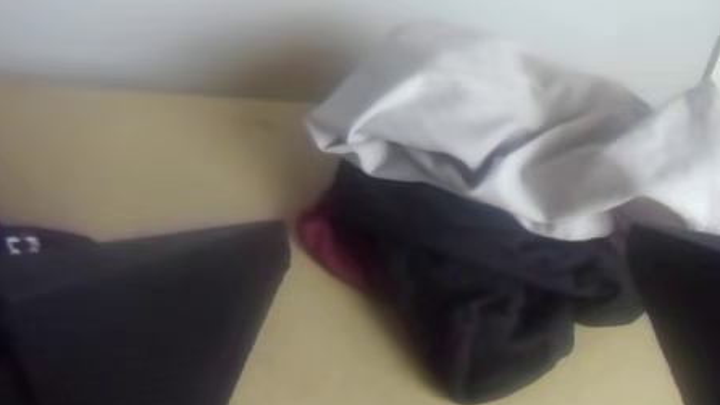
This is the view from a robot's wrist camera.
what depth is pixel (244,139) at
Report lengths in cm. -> around 52.7 cm
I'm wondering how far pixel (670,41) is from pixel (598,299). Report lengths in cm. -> around 51.6 cm
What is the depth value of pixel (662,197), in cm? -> around 27.3 cm
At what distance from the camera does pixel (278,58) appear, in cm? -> around 68.0 cm
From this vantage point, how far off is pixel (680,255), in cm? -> around 8.2 cm
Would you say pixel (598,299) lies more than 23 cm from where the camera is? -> yes
